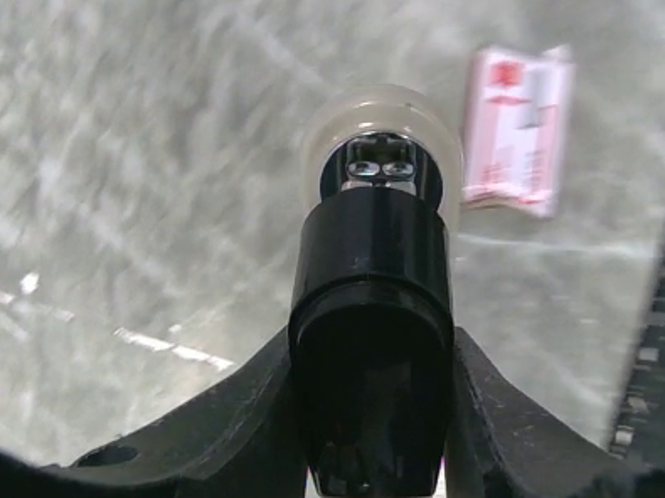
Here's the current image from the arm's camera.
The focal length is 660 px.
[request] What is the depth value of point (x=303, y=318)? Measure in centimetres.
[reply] 11.1 cm
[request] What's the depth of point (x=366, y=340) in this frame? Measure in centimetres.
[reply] 11.1 cm
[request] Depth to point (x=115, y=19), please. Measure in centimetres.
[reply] 28.8 cm
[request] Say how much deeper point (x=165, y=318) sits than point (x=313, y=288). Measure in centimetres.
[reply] 17.2 cm
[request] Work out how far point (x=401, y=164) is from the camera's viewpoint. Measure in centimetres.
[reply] 14.2 cm
